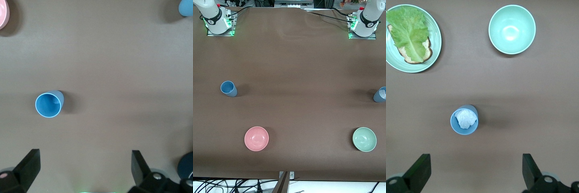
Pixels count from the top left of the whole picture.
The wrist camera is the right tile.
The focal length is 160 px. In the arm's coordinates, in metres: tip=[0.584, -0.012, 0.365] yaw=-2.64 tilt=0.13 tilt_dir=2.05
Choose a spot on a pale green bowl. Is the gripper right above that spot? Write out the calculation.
Pale green bowl: pixel (512, 29)
Going straight down, the gripper lands at: (484, 93)
Error right in the picture ≈ 0.094 m
Error up in the picture ≈ 0.198 m
Picture right, in the arm's axes = (cos(yaw), sin(yaw)) = (cos(-2.64), sin(-2.64)) = (-0.877, -0.481)
Picture up, in the arm's axes = (-sin(yaw), cos(yaw)) = (0.481, -0.877)
Move = error right × picture right + error up × picture up = 0.094 × (-0.877, -0.481) + 0.198 × (0.481, -0.877) = (0.013, -0.219) m
New position = tip + move = (0.584, -0.012) + (0.013, -0.219) = (0.597, -0.231) m
Distance to move = √(0.013² + (-0.219)²) = 0.219 m
Lined up (within 0.02 m)? 0.219 ≥ 0.02, so no
